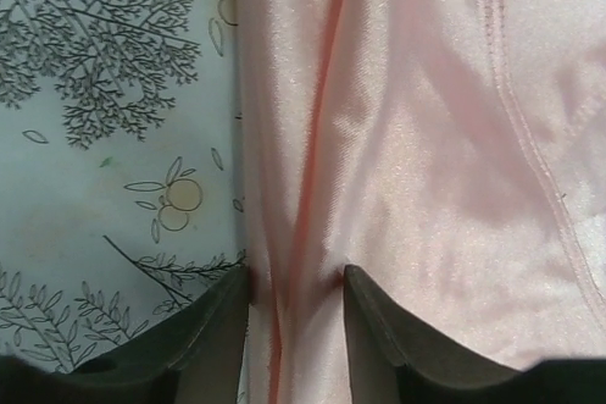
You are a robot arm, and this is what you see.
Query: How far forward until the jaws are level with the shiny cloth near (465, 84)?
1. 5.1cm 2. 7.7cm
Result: 1
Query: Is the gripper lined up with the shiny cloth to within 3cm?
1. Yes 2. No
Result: 2
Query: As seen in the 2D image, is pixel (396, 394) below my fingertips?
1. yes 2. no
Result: 1
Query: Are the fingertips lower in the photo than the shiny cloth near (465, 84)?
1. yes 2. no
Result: 1
